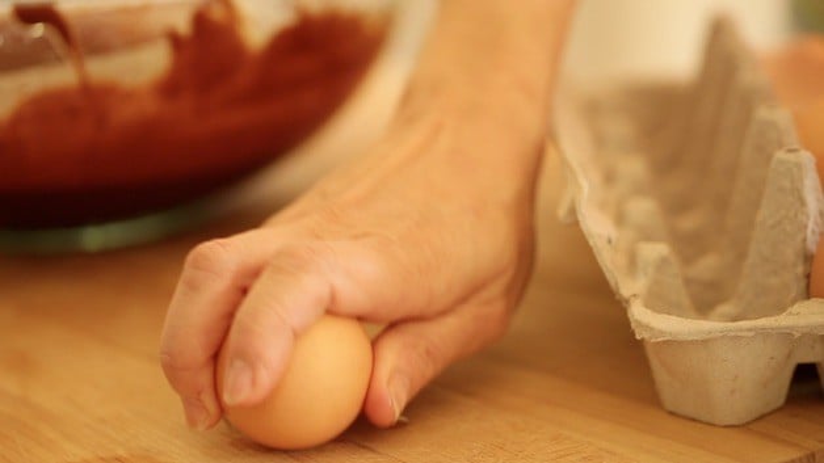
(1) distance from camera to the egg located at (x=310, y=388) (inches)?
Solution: Approximately 20.4 inches.
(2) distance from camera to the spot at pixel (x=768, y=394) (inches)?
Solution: Approximately 21.4 inches.
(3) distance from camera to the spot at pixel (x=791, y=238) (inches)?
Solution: Approximately 21.5 inches.
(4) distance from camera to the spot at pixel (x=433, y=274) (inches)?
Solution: Approximately 22.1 inches.
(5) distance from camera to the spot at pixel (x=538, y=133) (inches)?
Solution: Approximately 25.4 inches.
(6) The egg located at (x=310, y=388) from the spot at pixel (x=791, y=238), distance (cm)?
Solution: Best guess: 15.4 centimeters.
